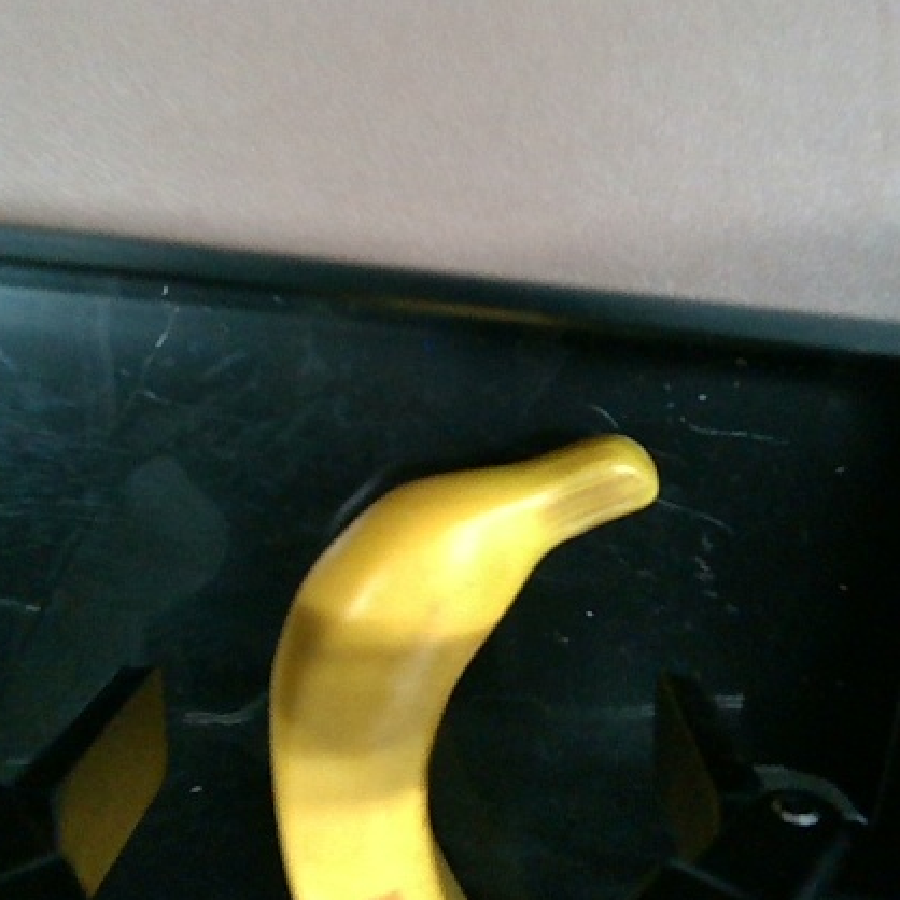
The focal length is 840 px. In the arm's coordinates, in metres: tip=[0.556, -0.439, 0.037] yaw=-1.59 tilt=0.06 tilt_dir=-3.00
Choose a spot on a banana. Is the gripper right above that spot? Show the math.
Banana: pixel (403, 597)
Spot straight below the gripper: (409, 710)
Offset right in the picture ≈ 0.000 m
Offset up in the picture ≈ 0.024 m
Picture right, in the arm's axes = (cos(yaw), sin(yaw)) = (cos(-1.59), sin(-1.59)) = (-0.019, -1.000)
Picture up, in the arm's axes = (-sin(yaw), cos(yaw)) = (1.000, -0.019)
Move = offset right × picture right + offset up × picture up = 0.000 × (-0.019, -1.000) + 0.024 × (1.000, -0.019) = (0.024, 0.000) m
New position = tip + move = (0.556, -0.439) + (0.024, 0.000) = (0.580, -0.439) m
Distance to move = √(0.024² + 0.000²) = 0.024 m
Lined up (within 0.02 m)? 0.024 ≥ 0.02, so no
